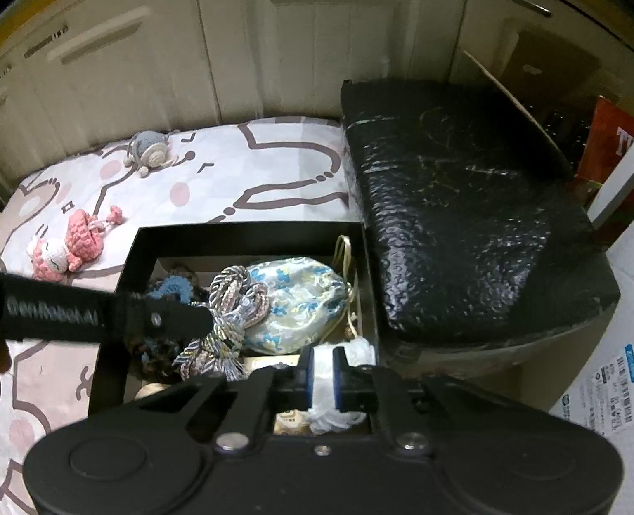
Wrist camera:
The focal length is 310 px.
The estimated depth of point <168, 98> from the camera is 40.3 centimeters.
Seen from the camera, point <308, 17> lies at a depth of 31.6 centimeters.
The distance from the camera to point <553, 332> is 19.3 centimeters.
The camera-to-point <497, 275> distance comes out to 20.5 centimeters.
